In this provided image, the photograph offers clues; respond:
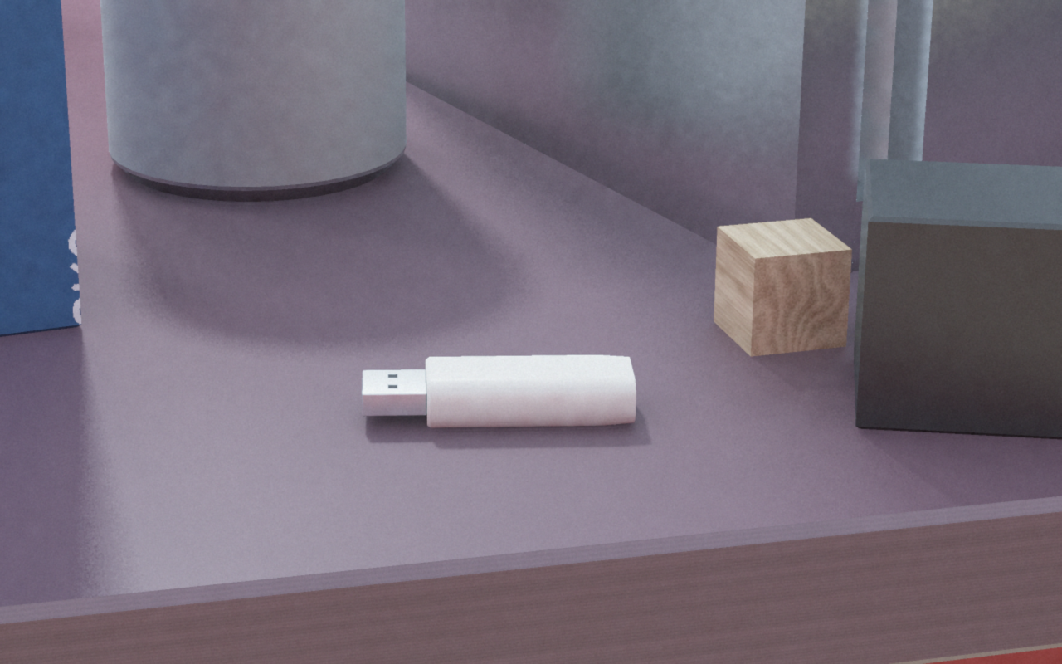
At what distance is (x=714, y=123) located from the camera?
0.532 m

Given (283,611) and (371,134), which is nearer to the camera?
(283,611)

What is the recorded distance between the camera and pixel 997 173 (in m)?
0.451

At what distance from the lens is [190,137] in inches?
22.00

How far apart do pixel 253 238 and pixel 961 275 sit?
18.2 cm

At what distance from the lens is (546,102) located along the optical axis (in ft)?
1.971

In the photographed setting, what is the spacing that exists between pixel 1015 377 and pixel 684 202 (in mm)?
134

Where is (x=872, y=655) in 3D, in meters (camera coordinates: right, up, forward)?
(0.059, -0.056, 0.413)

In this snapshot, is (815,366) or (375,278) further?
(375,278)

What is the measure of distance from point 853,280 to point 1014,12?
6.7 centimetres

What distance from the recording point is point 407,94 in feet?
2.165

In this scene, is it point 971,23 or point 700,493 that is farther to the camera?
point 971,23

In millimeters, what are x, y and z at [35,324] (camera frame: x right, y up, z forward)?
(-101, 2, 482)

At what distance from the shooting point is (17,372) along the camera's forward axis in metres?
0.463

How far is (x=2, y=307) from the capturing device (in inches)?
18.84

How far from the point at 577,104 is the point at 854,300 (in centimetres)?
11.1

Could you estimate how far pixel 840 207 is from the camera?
1.690 feet
